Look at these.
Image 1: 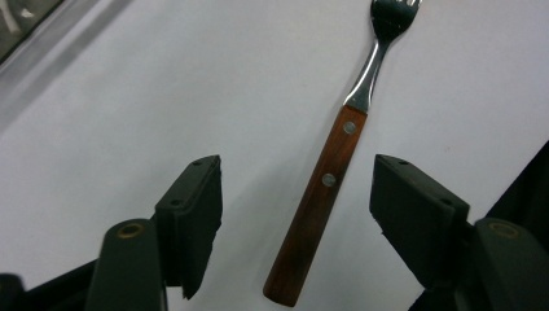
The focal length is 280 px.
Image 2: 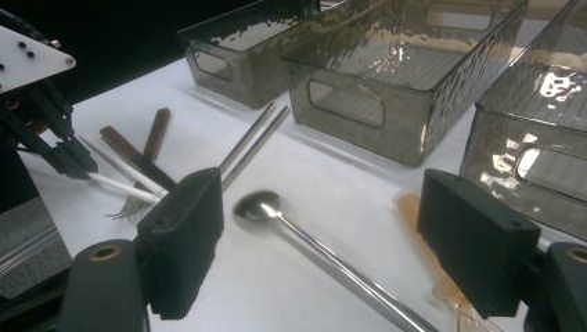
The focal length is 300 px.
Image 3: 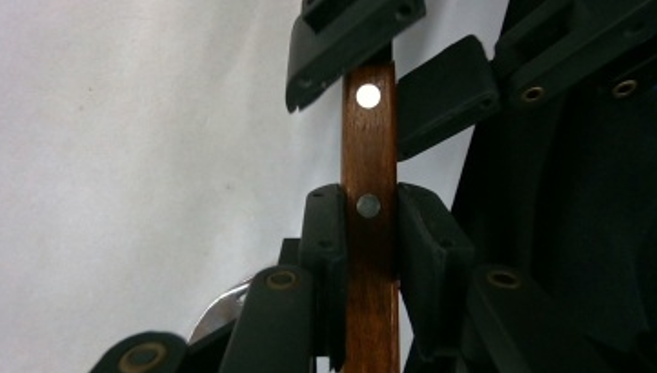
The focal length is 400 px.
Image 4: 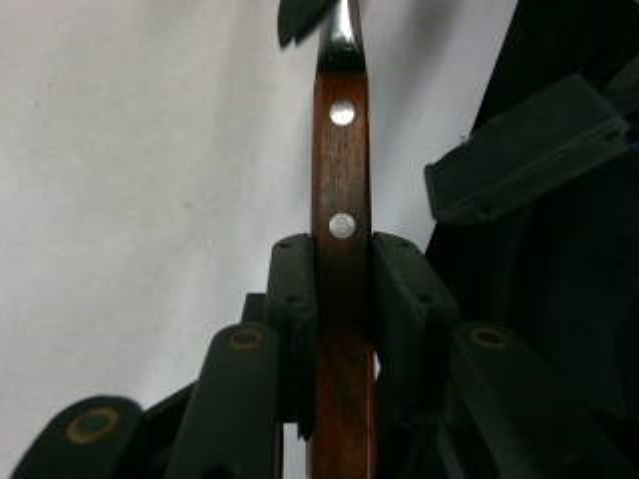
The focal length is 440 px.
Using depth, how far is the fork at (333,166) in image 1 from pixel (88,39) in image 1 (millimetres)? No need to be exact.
Approx. 144 mm.
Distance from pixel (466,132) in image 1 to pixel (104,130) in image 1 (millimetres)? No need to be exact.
Approx. 186 mm.
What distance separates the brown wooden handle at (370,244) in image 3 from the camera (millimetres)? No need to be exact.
Approx. 88 mm.
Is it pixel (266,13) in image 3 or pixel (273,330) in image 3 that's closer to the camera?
Pixel (273,330) in image 3.
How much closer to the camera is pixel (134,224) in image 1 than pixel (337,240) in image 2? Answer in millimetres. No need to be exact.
158 mm.
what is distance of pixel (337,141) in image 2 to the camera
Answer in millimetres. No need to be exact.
Approx. 310 mm.
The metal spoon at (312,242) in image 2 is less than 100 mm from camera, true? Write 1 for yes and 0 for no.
0
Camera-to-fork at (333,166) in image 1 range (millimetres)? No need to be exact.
Approx. 138 mm.
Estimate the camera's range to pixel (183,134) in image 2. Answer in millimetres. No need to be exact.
Approx. 360 mm.
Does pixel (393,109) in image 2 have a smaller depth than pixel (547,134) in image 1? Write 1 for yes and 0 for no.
0
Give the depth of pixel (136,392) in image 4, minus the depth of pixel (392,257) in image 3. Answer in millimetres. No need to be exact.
57 mm.
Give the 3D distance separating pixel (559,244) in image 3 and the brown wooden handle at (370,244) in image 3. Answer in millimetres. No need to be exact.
Approx. 170 mm.
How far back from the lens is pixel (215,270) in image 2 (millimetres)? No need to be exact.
Approx. 218 mm.
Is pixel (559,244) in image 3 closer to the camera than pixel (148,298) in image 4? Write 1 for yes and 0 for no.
0
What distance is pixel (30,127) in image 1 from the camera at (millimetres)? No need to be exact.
Approx. 143 mm.
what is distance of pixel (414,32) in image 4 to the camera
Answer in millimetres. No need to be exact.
Approx. 165 mm.
